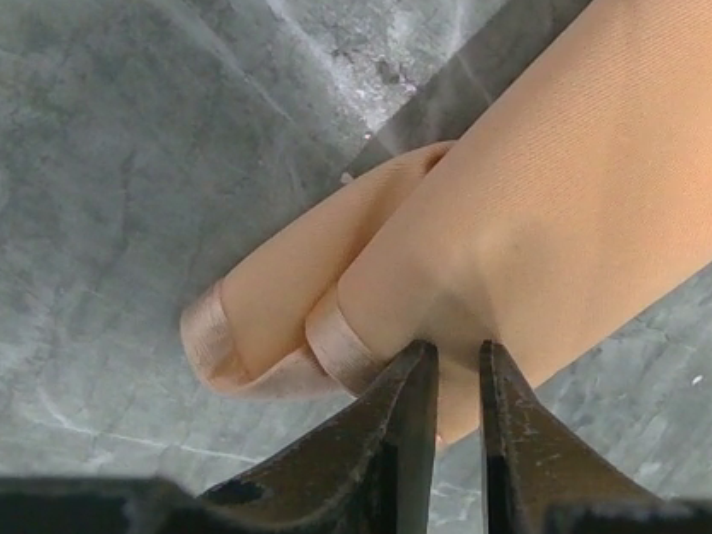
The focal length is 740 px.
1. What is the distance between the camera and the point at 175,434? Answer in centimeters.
16
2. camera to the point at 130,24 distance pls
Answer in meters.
0.12
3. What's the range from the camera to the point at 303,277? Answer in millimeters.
139
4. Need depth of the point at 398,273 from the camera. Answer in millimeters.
128
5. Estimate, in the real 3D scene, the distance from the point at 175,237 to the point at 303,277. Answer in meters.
0.02
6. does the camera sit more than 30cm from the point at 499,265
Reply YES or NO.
NO
